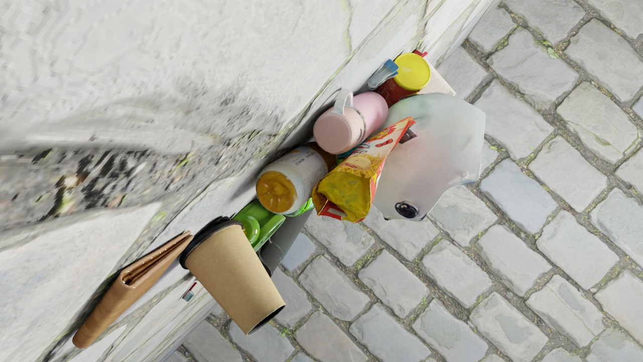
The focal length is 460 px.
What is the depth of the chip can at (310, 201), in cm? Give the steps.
Opposite edges: (345, 156), (290, 216)
True size parallel to the image plane ≈ 14.2 cm
Size in pixels = √((345 - 290)² + (216 - 156)²) = 81 px
Depth = focal length × true size / size in pixels = 460 × 14.2 / 81 = 80.6 cm
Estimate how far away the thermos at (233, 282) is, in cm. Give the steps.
Opposite edges: (199, 232), (276, 314)
True size parallel to the image plane ≈ 14.4 cm
Size in pixels = √((276 - 199)² + (314 - 232)²) = 112 px
Depth = focal length × true size / size in pixels = 460 × 14.4 / 112 = 59.1 cm
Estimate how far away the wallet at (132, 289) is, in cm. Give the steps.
Opposite edges: (72, 341), (190, 230)
True size parallel to the image plane ≈ 16.1 cm
Size in pixels = √((190 - 72)² + (341 - 230)²) = 162 px
Depth = focal length × true size / size in pixels = 460 × 16.1 / 162 = 45.7 cm
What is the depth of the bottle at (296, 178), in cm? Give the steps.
Opposite edges: (317, 144), (265, 208)
True size parallel to the image plane ≈ 11.5 cm
Size in pixels = √((317 - 265)² + (208 - 144)²) = 82 px
Depth = focal length × true size / size in pixels = 460 × 11.5 / 82 = 64.5 cm
